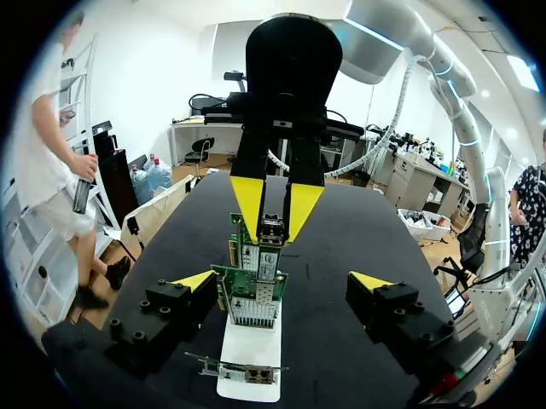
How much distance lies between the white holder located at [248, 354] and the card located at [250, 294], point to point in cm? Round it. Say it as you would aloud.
Twelve centimetres
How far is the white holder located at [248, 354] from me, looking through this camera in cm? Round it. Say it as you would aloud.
Eighteen centimetres
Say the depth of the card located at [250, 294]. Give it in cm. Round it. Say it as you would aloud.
Sixteen centimetres
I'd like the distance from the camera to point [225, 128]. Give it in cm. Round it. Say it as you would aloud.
Two hundred seventy-one centimetres
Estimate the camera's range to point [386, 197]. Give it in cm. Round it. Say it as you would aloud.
One hundred ninety-four centimetres
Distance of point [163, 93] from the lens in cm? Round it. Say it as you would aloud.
One hundred seventy centimetres
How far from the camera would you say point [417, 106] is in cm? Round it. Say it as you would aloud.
Two hundred three centimetres
